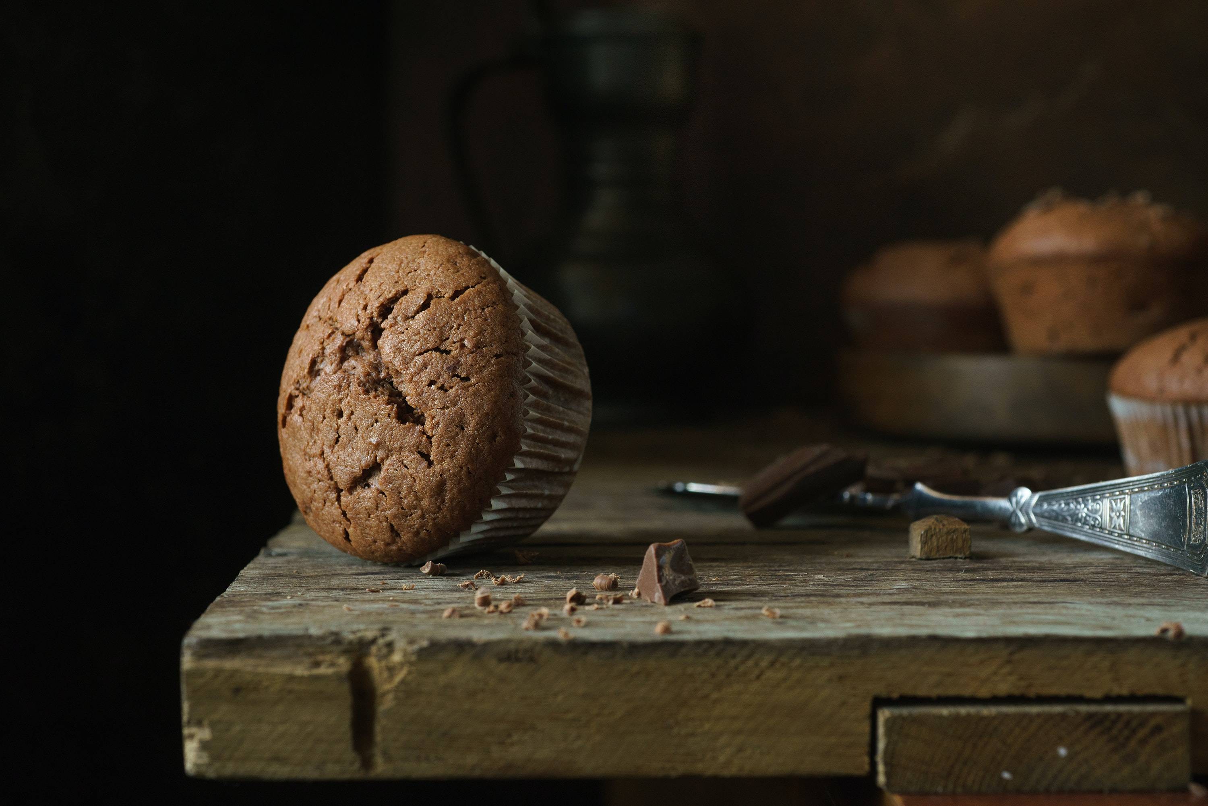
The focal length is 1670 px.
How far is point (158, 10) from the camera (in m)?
0.477
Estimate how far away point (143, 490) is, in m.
0.478
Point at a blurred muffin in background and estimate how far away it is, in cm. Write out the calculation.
Location: (923, 300)
Opposite edges: (842, 296), (993, 302)
Apparent size = √((993 − 842)² + (302 − 296)²) = 151 px
Real size ≈ 5.8 cm
Depth = focal length × real size ÷ apparent size = 1670 × 5.8 ÷ 151 = 64.1 cm
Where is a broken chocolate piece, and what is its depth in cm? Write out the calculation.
Location: (799, 482)
Opposite edges: (739, 508), (863, 455)
Apparent size = √((863 − 739)² + (508 − 455)²) = 135 px
Real size ≈ 3.5 cm
Depth = focal length × real size ÷ apparent size = 1670 × 3.5 ÷ 135 = 43.3 cm
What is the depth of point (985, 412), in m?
0.593
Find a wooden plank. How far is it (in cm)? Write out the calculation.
Location: (1034, 747)
Opposite edges: (877, 749), (1189, 745)
Apparent size = √((1189 − 877)² + (749 − 745)²) = 312 px
Real size ≈ 6.1 cm
Depth = focal length × real size ÷ apparent size = 1670 × 6.1 ÷ 312 = 32.7 cm
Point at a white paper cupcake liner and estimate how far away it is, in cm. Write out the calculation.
Location: (541, 430)
Opposite edges: (507, 544), (561, 314)
Apparent size = √((561 − 507)² + (544 − 314)²) = 236 px
Real size ≈ 5.5 cm
Depth = focal length × real size ÷ apparent size = 1670 × 5.5 ÷ 236 = 38.9 cm
